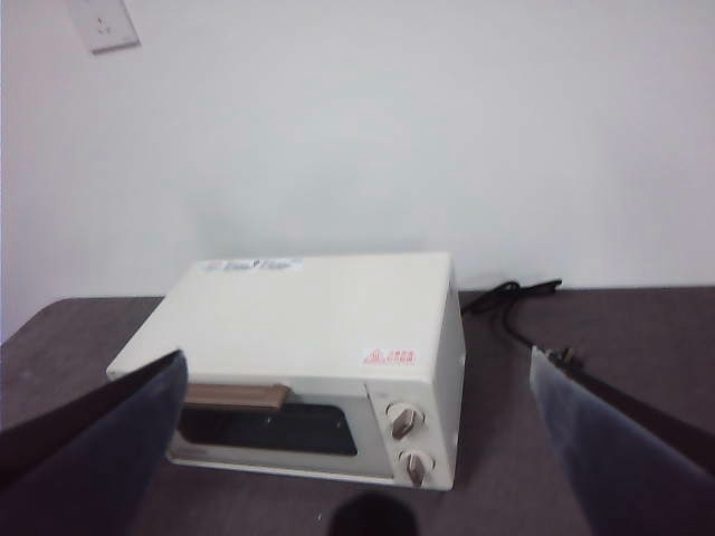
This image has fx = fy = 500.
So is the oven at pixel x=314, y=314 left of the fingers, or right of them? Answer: Pretty sure it's left.
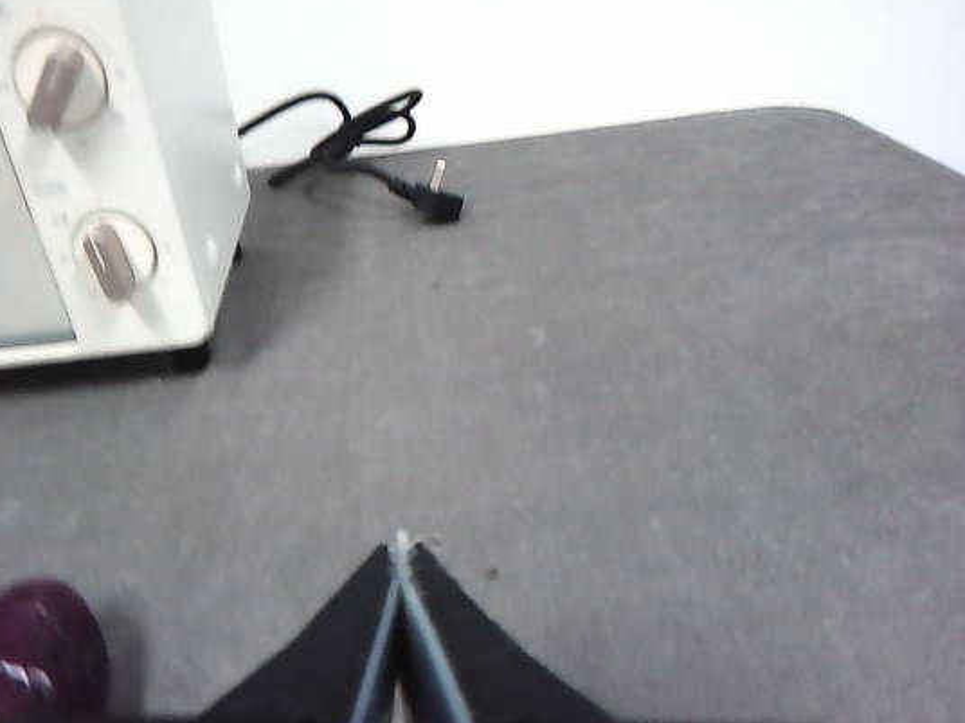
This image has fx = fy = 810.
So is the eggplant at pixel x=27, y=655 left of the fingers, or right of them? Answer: Pretty sure it's left.
